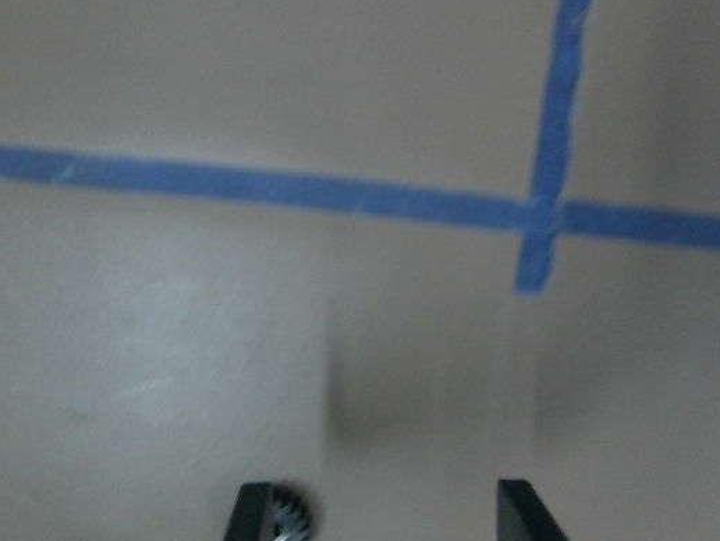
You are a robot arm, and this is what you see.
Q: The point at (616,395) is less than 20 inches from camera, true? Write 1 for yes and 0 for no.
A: 1
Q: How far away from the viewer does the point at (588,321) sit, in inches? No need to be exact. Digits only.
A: 8
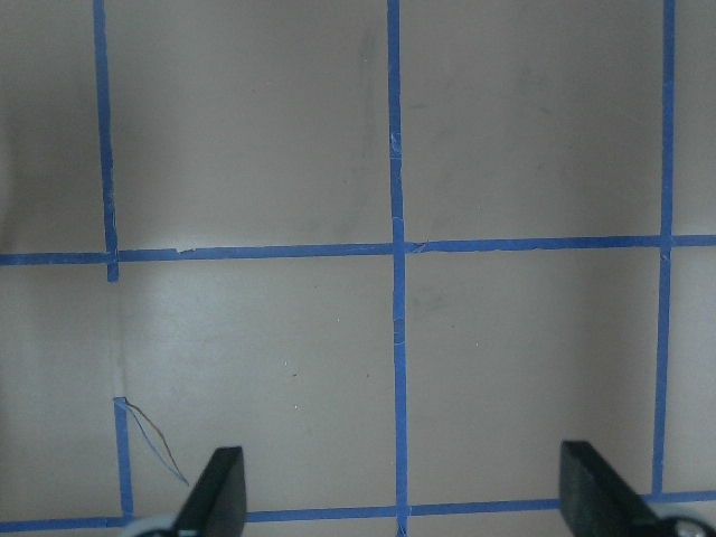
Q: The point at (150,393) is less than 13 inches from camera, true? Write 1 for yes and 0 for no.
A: 0
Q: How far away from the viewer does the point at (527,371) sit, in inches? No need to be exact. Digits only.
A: 18
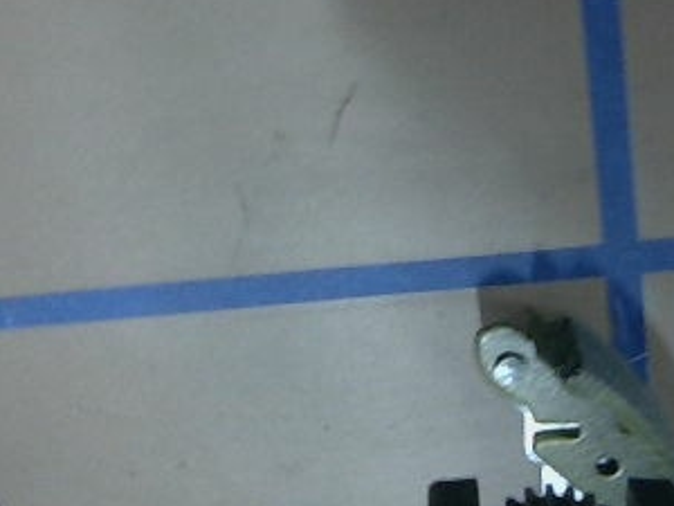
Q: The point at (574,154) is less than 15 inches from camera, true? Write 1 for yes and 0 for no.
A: 1
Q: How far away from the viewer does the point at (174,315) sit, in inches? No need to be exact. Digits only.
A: 12
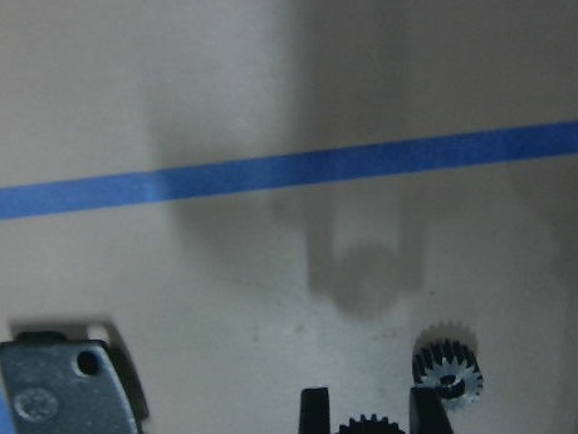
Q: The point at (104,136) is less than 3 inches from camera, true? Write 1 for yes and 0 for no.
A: 0
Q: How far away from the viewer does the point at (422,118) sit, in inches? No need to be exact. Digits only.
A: 6
